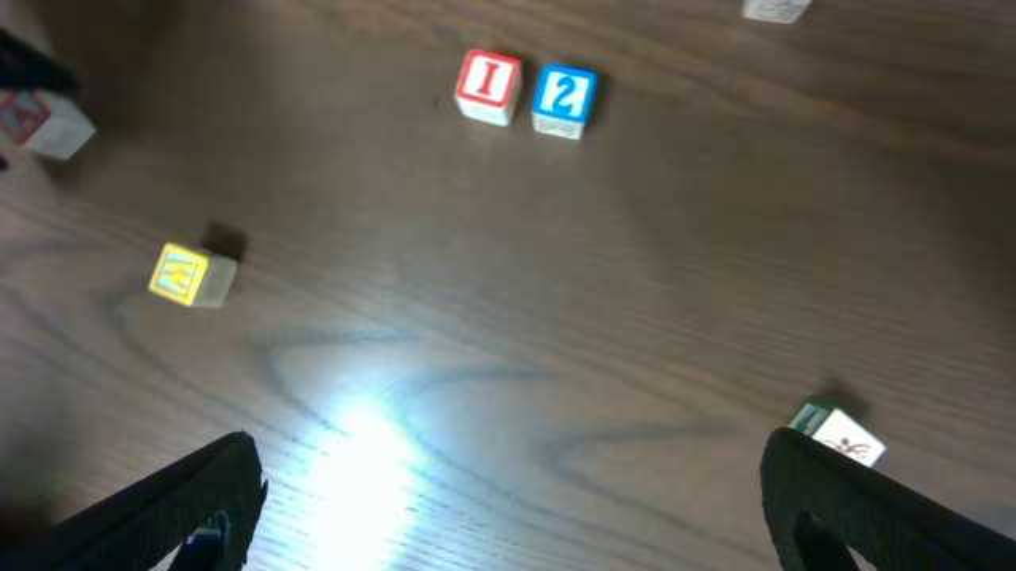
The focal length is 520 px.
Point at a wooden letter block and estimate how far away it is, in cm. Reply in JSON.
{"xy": [192, 278], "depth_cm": 29.9}
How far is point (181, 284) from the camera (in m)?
0.299
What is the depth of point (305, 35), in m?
0.333
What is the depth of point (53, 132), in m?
0.325
